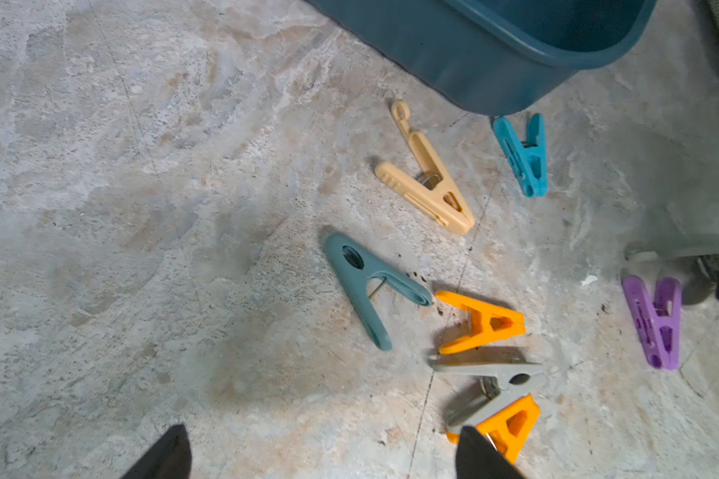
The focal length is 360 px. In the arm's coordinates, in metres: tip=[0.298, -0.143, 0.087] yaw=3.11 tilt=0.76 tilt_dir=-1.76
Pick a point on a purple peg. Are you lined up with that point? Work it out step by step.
Purple peg: at (656, 315)
Going straight down, the gripper lands at: (298, 393)
Offset right in the image ≈ 0.203 m
Offset up in the image ≈ 0.035 m
Image right, in the arm's axes = (cos(yaw), sin(yaw)) = (cos(3.11), sin(3.11)) = (-1.000, 0.032)
Image up, in the arm's axes = (-sin(yaw), cos(yaw)) = (-0.032, -1.000)
Move = offset right * image right + offset up * image up = 0.203 * (-1.000, 0.032) + 0.035 * (-0.032, -1.000) = (-0.204, -0.029) m
New position = tip + move = (0.298, -0.143) + (-0.204, -0.029) = (0.094, -0.172) m
Length of the move = sqrt((-0.204)^2 + (-0.029)^2) = 0.206 m
Lined up (within 0.02 m)? 0.206 >= 0.02, so no
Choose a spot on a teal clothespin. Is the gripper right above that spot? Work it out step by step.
Teal clothespin: at (528, 154)
Going straight down, the gripper lands at: (298, 393)
Offset right in the image ≈ 0.131 m
Offset up in the image ≈ 0.120 m
Image right, in the arm's axes = (cos(yaw), sin(yaw)) = (cos(3.11), sin(3.11)) = (-1.000, 0.032)
Image up, in the arm's axes = (-sin(yaw), cos(yaw)) = (-0.032, -1.000)
Move = offset right * image right + offset up * image up = 0.131 * (-1.000, 0.032) + 0.120 * (-0.032, -1.000) = (-0.135, -0.116) m
New position = tip + move = (0.298, -0.143) + (-0.135, -0.116) = (0.163, -0.259) m
Length of the move = sqrt((-0.135)^2 + (-0.116)^2) = 0.178 m
Lined up (within 0.02 m)? 0.178 >= 0.02, so no
